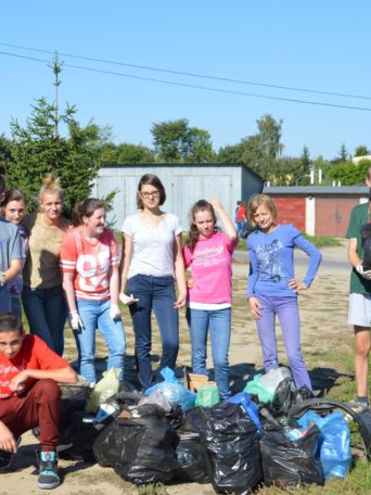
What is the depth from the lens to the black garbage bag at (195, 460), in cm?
469.1
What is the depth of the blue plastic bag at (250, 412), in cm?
504.7
